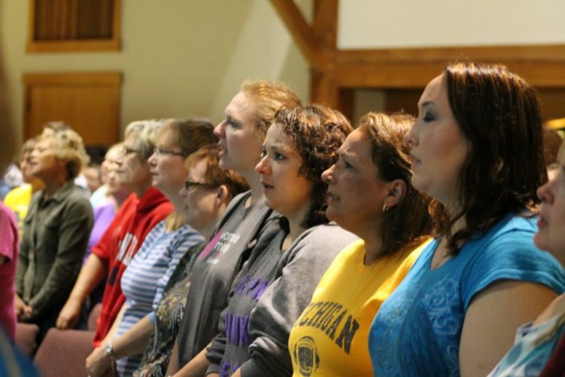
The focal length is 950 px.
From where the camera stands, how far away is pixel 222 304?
9.25 feet

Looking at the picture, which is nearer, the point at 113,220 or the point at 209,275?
the point at 209,275

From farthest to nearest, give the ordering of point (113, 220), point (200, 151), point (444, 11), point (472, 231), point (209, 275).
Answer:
point (444, 11) → point (113, 220) → point (200, 151) → point (209, 275) → point (472, 231)

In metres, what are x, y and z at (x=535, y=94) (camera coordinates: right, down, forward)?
(0.50, -0.19, 1.87)

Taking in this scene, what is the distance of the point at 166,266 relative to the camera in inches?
137

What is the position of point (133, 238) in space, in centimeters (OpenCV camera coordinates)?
(-61, 21, 391)

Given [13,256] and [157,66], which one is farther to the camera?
[157,66]

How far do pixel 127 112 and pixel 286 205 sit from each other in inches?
302

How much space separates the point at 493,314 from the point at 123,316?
2283 millimetres

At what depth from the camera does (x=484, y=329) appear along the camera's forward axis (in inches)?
65.1

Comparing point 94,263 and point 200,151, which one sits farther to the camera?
point 94,263

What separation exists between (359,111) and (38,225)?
404cm

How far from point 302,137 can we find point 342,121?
4.8 inches

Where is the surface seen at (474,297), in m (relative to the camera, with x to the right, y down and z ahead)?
(0.34, 0.19, 1.69)

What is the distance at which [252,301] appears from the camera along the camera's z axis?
2525mm

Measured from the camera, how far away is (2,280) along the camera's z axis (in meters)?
3.53

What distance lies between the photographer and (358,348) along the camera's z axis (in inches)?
81.5

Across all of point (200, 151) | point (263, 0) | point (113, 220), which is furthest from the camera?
point (263, 0)

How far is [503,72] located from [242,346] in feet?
3.53

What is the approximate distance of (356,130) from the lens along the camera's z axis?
7.48 feet

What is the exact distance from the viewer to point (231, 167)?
9.70 feet

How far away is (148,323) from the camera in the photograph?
11.3ft

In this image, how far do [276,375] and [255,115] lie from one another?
2.99 feet
